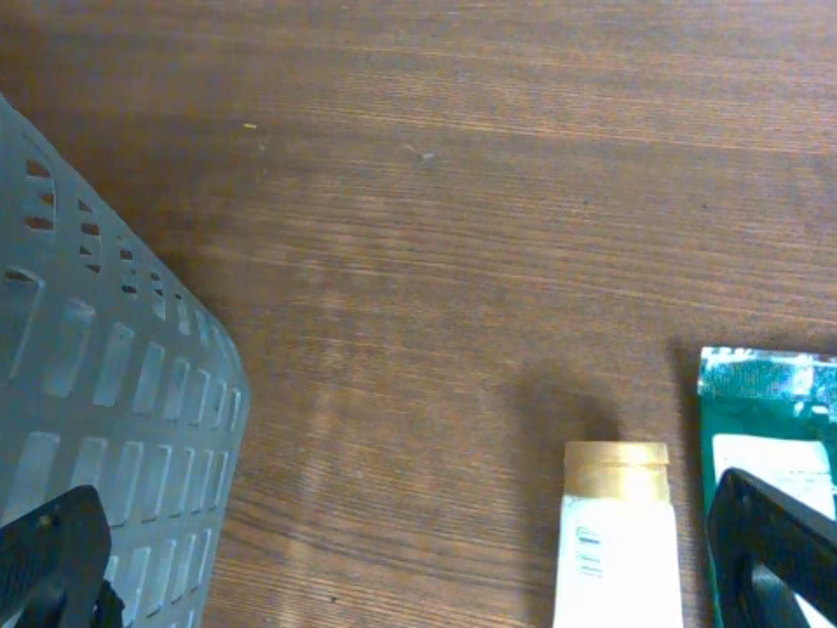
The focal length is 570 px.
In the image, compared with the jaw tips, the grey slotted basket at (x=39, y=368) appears higher.
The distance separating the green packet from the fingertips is 28.5 centimetres.
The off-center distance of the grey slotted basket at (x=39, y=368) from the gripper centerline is 9.2 centimetres to the left.
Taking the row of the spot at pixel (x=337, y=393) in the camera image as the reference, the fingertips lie below it.
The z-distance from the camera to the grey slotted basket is 14.7 centimetres.
